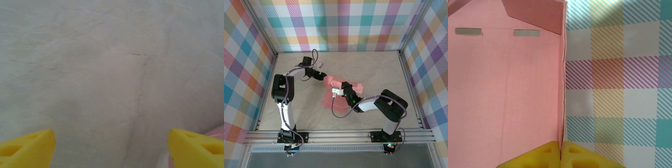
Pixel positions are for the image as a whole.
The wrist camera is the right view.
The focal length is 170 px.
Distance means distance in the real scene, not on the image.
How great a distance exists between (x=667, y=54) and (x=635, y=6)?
150 mm

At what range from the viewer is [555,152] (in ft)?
0.255

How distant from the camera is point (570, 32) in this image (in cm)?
49.8

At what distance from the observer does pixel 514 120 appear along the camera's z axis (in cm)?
12.0

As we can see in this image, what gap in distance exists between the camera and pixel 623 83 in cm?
48.5

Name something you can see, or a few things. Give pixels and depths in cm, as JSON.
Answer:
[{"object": "pastel plaid wall", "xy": [630, 69], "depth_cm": 47.4}]

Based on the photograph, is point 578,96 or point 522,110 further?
point 578,96

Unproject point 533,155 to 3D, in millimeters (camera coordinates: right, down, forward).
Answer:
(-12, 32, 75)

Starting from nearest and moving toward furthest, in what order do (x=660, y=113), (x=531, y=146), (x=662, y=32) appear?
(x=531, y=146)
(x=662, y=32)
(x=660, y=113)

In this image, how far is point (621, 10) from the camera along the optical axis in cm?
45.3

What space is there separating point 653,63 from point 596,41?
0.533 feet

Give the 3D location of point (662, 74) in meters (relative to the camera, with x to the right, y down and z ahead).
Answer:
(0.274, -0.024, 0.455)

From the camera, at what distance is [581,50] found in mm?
499

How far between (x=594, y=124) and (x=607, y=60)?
0.656ft

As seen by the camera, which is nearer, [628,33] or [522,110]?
[522,110]

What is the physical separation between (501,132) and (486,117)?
0.015 m

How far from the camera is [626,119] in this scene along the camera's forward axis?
501 mm

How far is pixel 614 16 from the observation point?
460 mm
